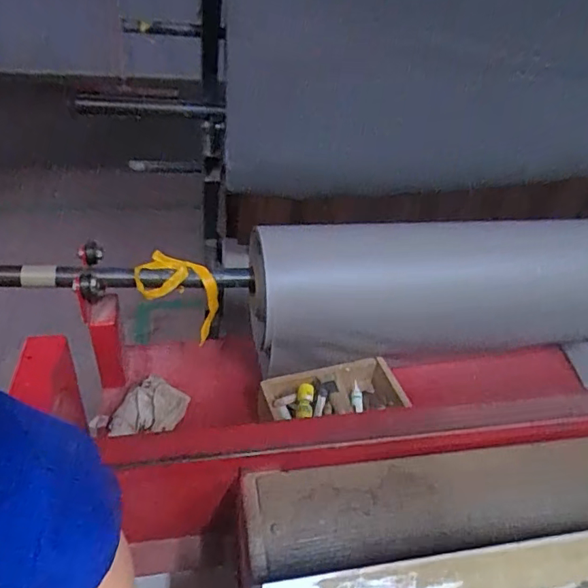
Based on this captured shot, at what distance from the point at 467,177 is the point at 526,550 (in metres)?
0.75

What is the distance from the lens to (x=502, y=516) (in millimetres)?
581

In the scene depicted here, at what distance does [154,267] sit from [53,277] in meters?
0.15

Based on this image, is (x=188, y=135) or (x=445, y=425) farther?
(x=188, y=135)

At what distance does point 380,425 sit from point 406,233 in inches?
15.42

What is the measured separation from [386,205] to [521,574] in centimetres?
77.5

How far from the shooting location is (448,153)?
3.187 feet

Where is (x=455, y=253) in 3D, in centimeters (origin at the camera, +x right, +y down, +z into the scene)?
(27.3, -6.8, 87.4)

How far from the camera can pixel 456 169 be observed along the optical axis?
1.02 metres

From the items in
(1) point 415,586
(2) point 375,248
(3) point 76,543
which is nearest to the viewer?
(3) point 76,543

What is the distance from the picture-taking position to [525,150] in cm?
101.9

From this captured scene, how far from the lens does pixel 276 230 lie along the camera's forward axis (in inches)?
32.77

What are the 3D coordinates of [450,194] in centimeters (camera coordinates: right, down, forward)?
(33.2, -21.0, 109.8)

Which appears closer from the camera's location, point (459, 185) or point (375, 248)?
point (375, 248)

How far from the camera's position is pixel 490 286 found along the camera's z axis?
0.88 meters

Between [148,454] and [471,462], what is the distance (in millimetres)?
391

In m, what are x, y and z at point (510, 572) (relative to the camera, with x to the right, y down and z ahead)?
(0.200, 0.258, 0.479)

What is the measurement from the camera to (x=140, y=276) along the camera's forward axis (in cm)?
79.3

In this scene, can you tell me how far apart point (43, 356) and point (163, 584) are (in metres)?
0.33

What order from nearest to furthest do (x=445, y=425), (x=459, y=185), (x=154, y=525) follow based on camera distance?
1. (x=445, y=425)
2. (x=154, y=525)
3. (x=459, y=185)

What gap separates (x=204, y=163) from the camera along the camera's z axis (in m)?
1.09

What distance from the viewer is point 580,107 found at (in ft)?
3.24

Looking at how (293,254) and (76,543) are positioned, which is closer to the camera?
(76,543)
